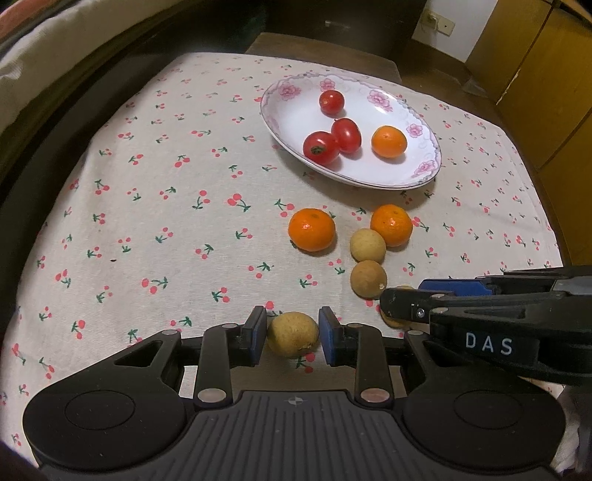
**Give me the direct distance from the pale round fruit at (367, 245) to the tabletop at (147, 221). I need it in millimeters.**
Approx. 166 millimeters.

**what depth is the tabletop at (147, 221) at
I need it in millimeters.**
Approx. 190 millimeters.

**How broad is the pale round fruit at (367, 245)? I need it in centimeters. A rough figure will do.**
Approx. 3 centimeters.

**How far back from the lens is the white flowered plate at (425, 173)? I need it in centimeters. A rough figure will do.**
Approx. 23 centimeters.

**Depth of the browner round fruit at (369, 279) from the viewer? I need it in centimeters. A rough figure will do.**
Approx. 18 centimeters.

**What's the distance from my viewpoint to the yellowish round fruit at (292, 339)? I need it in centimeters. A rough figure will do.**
Approx. 15 centimeters.

